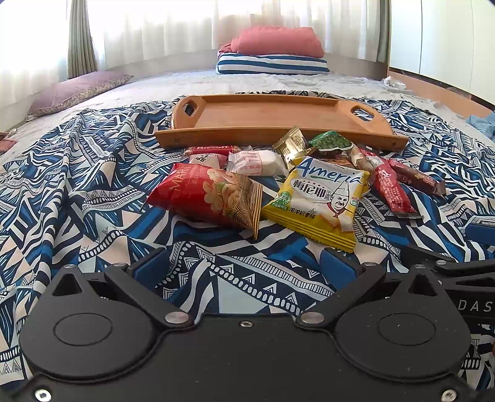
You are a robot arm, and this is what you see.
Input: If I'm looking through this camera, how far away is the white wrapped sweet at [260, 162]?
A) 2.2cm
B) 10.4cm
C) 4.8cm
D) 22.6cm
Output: D
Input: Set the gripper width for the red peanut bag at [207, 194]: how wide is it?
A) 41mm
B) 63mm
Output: A
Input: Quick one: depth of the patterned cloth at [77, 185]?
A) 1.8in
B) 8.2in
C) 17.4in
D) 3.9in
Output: B
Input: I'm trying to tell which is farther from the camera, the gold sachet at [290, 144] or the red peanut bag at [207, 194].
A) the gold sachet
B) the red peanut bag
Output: A
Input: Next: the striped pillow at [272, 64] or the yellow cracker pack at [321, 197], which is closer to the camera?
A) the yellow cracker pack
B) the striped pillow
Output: A
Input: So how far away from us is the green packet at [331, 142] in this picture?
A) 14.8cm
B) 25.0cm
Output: B
